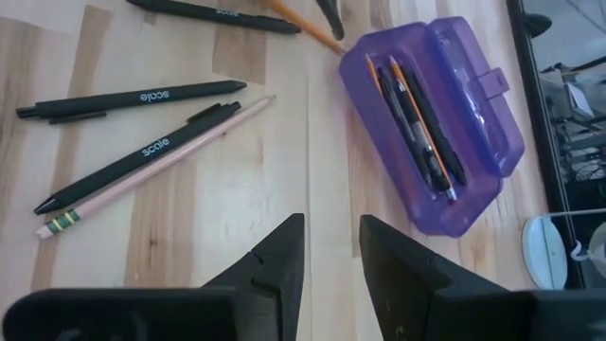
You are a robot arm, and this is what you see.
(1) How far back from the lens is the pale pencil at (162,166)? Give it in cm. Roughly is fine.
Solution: About 21 cm
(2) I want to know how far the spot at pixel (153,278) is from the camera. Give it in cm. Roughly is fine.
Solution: About 20 cm
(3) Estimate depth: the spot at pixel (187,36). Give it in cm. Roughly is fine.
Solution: About 24 cm
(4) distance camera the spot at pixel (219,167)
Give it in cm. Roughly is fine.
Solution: About 23 cm
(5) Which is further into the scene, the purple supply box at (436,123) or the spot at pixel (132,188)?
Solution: The purple supply box at (436,123)
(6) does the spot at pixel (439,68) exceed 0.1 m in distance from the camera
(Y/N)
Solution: Y
